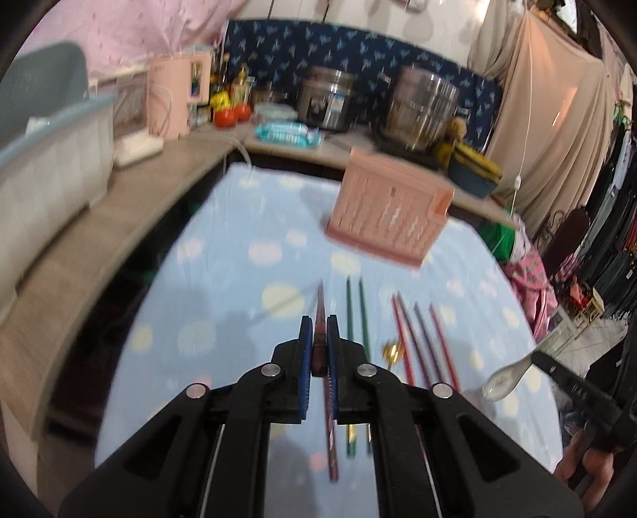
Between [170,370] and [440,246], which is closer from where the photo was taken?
[170,370]

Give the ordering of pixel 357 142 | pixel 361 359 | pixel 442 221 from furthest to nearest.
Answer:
pixel 357 142 → pixel 442 221 → pixel 361 359

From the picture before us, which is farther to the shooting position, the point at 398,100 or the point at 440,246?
the point at 398,100

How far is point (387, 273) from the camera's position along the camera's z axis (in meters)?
0.386

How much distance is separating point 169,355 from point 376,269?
1.037ft

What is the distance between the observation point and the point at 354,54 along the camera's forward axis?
842 mm

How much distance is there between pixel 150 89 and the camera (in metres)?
0.391

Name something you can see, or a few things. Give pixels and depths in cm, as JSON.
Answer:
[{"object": "wooden shelf", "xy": [120, 207], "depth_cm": 28.8}, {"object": "dark maroon chopstick", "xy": [321, 307], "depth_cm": 30.5}, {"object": "pink kettle", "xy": [169, 100], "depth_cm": 44.4}, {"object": "table", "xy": [345, 264], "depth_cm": 37.6}, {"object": "blue spotted tablecloth", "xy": [239, 279], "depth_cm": 30.7}]

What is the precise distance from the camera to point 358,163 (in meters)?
0.327

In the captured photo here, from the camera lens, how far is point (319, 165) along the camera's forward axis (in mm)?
681

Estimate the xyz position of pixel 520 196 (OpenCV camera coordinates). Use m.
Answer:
(1.201, -0.368, 1.054)

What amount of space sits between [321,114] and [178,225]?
2.304 ft

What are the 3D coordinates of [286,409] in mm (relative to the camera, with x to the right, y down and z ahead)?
(-9, 43, 60)

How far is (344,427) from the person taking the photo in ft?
0.669

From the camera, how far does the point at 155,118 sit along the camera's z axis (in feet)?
1.493

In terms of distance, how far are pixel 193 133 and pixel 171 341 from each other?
60.7cm

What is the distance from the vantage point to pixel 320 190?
1.737ft

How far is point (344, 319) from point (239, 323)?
0.427 ft
